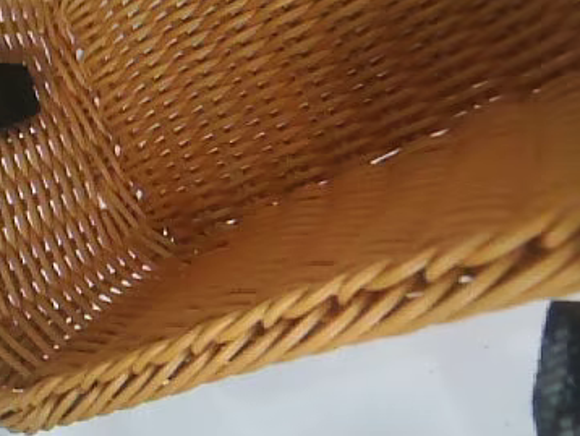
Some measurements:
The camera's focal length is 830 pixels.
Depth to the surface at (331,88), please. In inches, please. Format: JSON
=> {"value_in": 11.5}
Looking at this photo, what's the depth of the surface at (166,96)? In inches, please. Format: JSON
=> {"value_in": 13.1}
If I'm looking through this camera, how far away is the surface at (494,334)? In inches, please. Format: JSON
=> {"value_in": 11.2}
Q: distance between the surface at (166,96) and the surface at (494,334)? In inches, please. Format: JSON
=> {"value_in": 6.1}
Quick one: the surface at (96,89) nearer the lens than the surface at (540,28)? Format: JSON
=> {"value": false}
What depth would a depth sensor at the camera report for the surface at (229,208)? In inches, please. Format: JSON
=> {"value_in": 12.8}
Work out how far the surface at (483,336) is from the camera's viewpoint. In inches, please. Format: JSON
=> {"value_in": 11.4}
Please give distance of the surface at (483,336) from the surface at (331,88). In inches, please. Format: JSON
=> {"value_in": 3.9}
